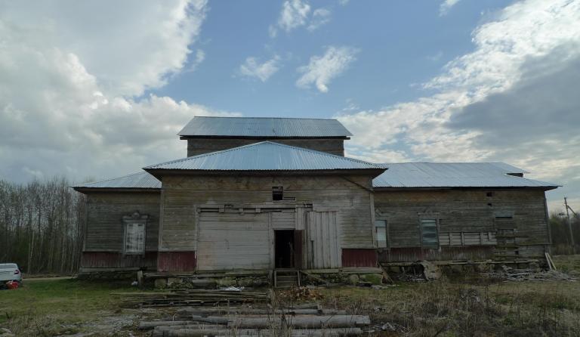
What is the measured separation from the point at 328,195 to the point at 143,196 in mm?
10155

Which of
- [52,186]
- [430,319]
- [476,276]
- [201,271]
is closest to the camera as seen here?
[430,319]

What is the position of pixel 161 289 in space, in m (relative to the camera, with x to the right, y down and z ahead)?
(-5.08, 4.78, 14.28)

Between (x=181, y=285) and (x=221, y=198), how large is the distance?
3.82 metres

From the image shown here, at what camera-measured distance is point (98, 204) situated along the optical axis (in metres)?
19.2

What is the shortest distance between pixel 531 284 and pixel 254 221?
1215cm

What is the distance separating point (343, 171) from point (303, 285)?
5101mm

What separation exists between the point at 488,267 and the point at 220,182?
1487 centimetres

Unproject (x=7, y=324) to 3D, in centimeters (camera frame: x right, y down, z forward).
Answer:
(-679, 374, 864)

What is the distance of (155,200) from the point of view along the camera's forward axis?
1941cm

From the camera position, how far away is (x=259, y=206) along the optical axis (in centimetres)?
1559

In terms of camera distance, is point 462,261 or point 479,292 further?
point 462,261

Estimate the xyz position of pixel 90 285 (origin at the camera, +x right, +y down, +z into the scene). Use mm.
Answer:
(-9264, 5446, 16703)

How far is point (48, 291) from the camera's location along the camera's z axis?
15.5 metres

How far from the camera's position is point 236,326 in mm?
6770

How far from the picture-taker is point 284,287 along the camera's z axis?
46.8 ft

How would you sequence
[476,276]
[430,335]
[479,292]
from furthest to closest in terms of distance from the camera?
[476,276]
[479,292]
[430,335]

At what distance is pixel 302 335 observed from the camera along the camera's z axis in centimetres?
651

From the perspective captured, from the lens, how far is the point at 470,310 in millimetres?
8852

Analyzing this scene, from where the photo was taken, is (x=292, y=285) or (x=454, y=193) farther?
(x=454, y=193)

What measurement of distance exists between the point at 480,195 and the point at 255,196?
1313 cm

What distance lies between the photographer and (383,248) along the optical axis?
1919cm

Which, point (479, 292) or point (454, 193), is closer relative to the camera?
point (479, 292)
